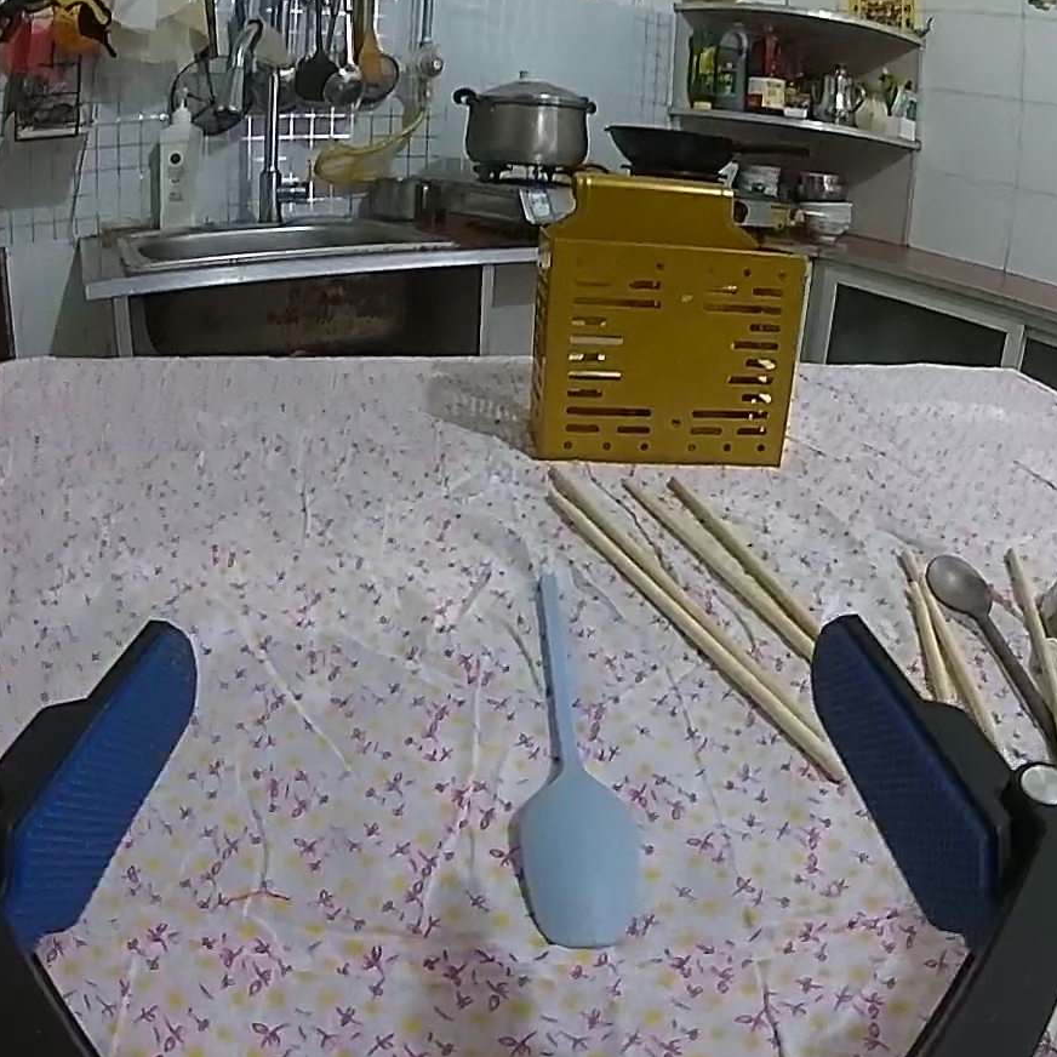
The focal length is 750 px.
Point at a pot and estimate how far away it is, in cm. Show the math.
Position in the image: (527, 126)
Endpoints: (464, 134), (590, 121)
Span in pixels = sqrt((590 - 464)^2 + (134 - 121)^2) = 127 px
Actual span ≈ 24.7 cm
Depth = focal length * actual span / span in pixels = 750 * 24.7 / 127 = 145.9 cm
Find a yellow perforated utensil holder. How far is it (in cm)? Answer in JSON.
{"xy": [664, 344], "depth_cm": 41.1}
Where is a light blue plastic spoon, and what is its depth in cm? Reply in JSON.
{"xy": [576, 841], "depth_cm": 17.9}
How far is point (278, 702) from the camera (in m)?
0.233
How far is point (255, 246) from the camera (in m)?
1.319
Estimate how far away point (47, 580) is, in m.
0.277
